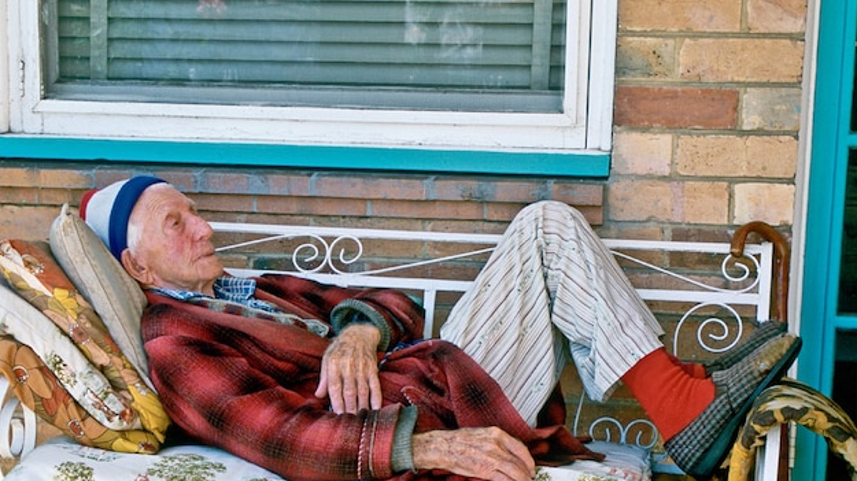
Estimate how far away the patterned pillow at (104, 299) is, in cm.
237.7
